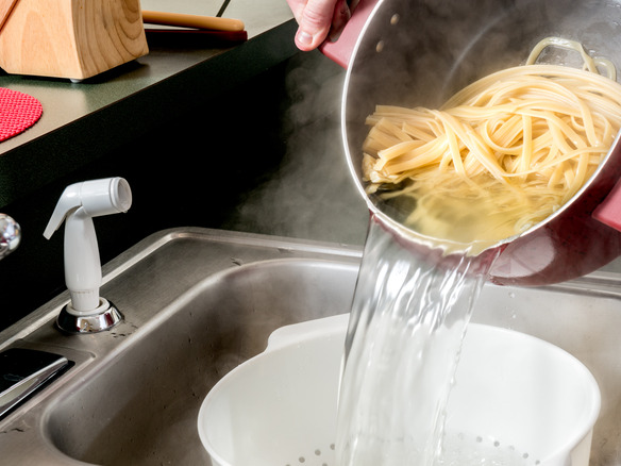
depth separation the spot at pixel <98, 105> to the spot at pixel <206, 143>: 0.36 m
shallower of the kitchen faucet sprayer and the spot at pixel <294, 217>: the kitchen faucet sprayer
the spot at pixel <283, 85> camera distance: 1.62 m
